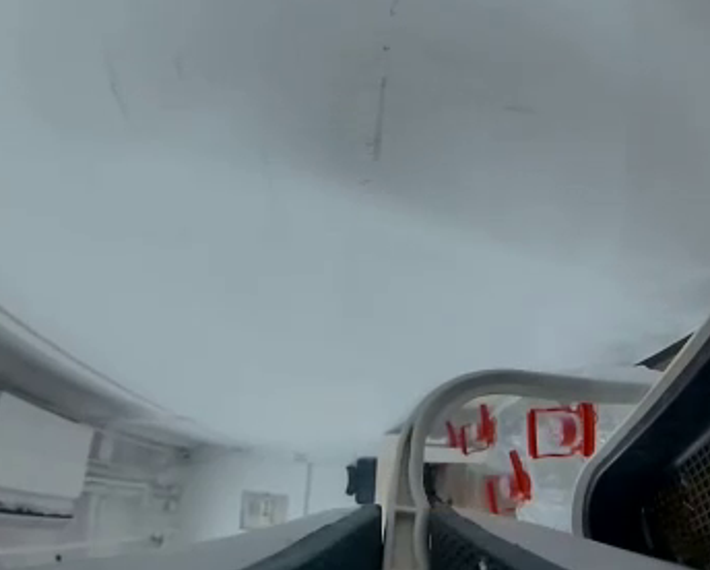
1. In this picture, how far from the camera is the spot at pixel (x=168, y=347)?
around 96.7 centimetres
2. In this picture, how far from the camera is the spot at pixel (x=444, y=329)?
around 67.3 centimetres
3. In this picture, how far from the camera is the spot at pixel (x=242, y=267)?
around 57.7 centimetres
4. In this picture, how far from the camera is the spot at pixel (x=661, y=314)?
around 47.9 centimetres
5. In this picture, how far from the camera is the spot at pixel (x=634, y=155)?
around 27.2 centimetres
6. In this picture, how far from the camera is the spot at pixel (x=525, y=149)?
around 31.2 centimetres
